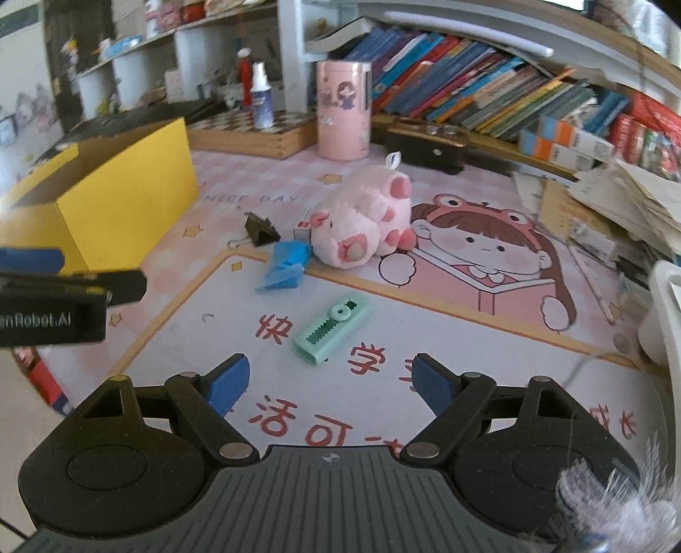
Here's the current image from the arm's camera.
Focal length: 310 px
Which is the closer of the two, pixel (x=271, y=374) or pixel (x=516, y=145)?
pixel (x=271, y=374)
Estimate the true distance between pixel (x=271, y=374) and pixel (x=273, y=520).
~17.6 centimeters
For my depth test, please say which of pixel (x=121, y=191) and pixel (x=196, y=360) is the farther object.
pixel (x=121, y=191)
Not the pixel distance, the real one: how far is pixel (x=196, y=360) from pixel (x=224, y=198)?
~25.2 centimeters
